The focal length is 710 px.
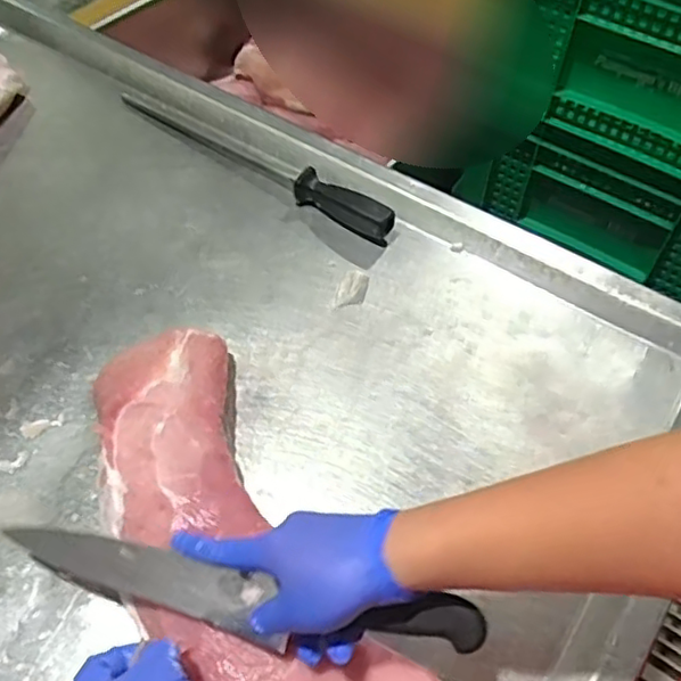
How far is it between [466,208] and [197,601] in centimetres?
50.0

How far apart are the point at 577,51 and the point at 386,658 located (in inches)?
33.41

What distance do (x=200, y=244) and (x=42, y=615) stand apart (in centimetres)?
40.1

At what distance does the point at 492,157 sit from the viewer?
119.5 centimetres

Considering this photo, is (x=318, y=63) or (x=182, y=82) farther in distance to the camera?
(x=318, y=63)

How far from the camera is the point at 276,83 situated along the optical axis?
5.265ft

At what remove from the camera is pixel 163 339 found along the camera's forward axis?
65.1 cm

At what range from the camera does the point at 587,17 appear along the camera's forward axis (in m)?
0.956

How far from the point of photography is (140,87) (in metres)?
0.933

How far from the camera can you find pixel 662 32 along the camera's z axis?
0.915 metres

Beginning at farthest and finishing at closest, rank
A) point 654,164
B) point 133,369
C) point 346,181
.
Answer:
point 654,164, point 346,181, point 133,369

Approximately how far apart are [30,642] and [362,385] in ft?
1.148

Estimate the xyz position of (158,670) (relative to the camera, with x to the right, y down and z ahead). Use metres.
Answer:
(-0.109, 0.198, 0.430)

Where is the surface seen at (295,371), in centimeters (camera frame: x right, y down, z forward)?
(-4.4, 3.0, 69.5)

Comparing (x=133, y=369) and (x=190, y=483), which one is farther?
(x=133, y=369)

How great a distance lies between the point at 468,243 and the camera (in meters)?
0.778

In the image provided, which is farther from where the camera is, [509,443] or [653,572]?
[509,443]

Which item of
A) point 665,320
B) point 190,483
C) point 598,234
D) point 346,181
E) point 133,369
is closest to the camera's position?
point 190,483

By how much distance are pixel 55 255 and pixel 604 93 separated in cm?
76.3

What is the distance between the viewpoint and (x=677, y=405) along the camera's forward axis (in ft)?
2.199

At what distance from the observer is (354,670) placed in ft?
1.603

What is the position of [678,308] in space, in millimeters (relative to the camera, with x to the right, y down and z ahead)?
(333, -32, 704)

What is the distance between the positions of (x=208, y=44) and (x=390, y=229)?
111.3 cm
